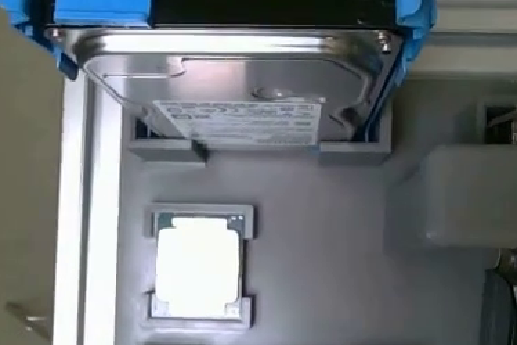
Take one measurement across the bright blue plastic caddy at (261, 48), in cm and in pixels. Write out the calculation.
Physical span ≈ 11.2 cm
Opposite edges: (42, 47), (418, 50)
Apparent span = √((418 − 42)² + (50 − 47)²) = 376 px
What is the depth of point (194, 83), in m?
0.178
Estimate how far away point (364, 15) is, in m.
0.143
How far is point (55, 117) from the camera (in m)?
1.197
